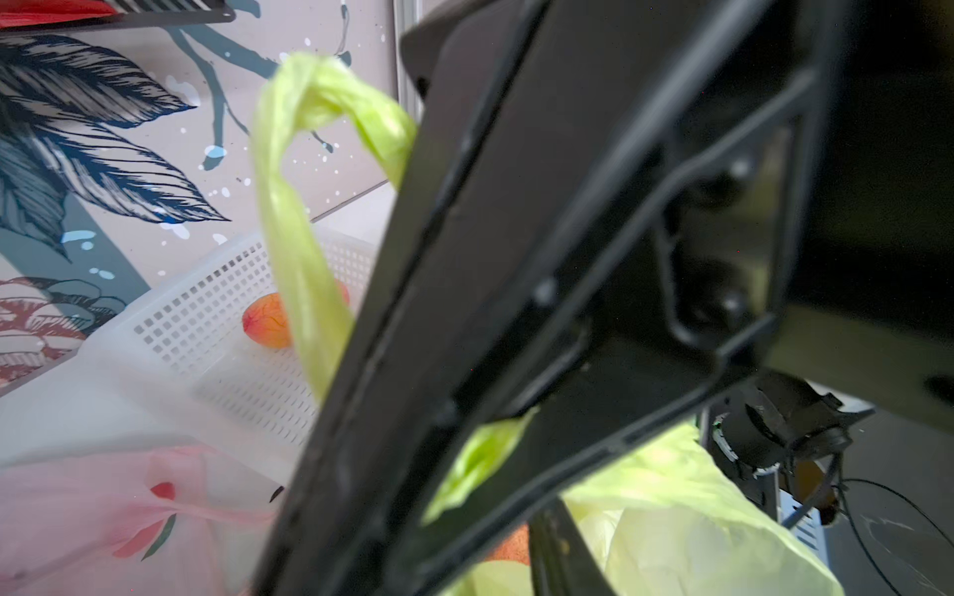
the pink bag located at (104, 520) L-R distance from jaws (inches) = 13.1 to the left
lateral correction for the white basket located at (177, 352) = left
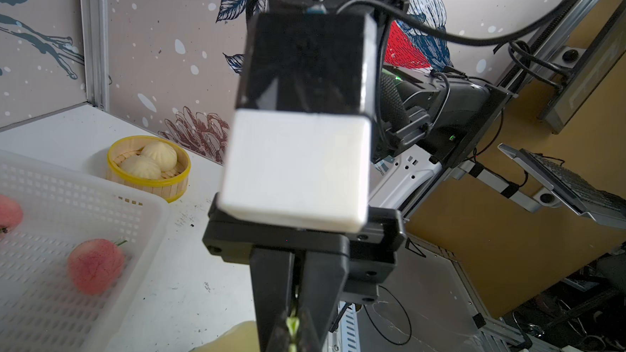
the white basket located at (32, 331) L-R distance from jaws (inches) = 12.7 to the left
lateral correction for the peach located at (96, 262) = left
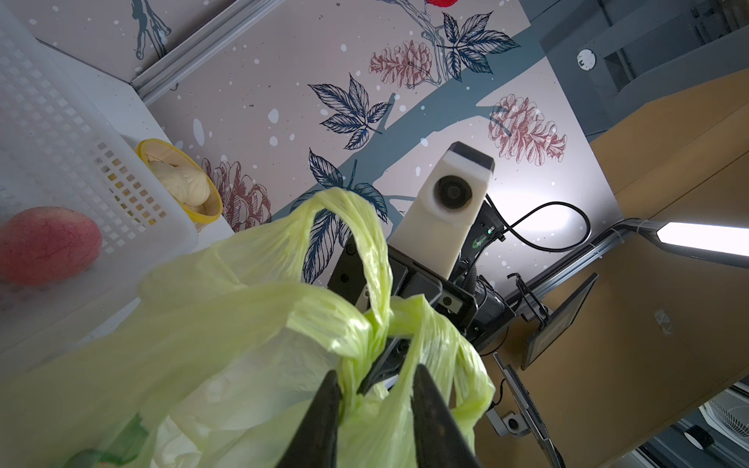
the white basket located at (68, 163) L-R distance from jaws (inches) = 13.8 to the left
